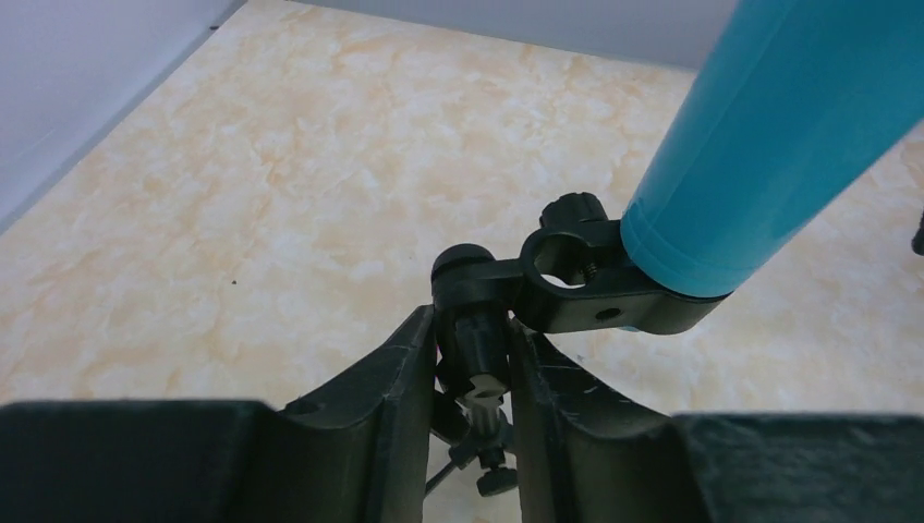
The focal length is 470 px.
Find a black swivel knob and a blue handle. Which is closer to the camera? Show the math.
Black swivel knob: at (575, 207), depth ≈ 12.8 cm
Blue handle: at (803, 100), depth ≈ 7.5 cm
Comparison: 7.5 < 12.8
Closer to the camera: blue handle
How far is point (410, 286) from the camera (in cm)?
33.6
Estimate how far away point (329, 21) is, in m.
0.513
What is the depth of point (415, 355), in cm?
10.3
